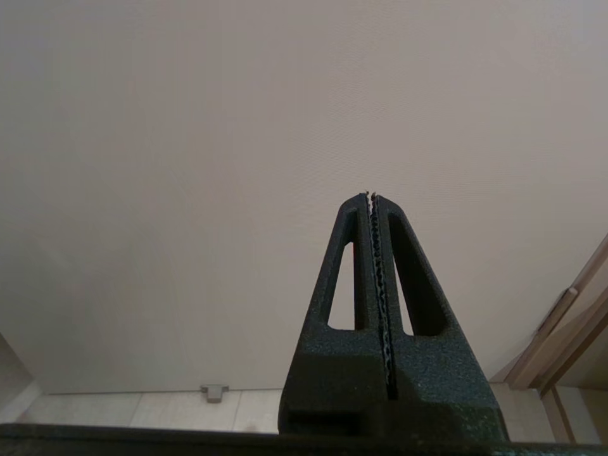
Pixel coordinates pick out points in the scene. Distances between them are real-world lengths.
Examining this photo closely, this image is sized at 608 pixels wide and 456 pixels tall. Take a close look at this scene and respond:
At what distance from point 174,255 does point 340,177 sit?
0.265 m

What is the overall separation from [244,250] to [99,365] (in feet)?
1.318

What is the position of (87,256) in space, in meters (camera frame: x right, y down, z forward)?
(-0.304, 0.040, 0.593)

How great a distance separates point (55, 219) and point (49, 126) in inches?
5.39

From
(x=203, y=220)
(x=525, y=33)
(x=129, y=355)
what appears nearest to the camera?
(x=525, y=33)

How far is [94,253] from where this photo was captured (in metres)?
0.590

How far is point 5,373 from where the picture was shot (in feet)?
2.911

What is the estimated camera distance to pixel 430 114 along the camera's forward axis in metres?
0.461

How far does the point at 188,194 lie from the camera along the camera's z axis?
0.530 m

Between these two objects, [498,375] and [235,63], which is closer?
[235,63]

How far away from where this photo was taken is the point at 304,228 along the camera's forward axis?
57.9 centimetres

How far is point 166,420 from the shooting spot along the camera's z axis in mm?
805

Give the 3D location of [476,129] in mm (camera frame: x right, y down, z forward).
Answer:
(203, -116, 470)

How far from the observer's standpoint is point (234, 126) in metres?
0.476

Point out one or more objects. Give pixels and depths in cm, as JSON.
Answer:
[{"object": "small doorstop", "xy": [214, 392], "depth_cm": 82.0}]

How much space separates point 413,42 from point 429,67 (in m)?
0.033

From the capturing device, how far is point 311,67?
17.02 inches

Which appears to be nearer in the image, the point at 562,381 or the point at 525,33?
the point at 525,33
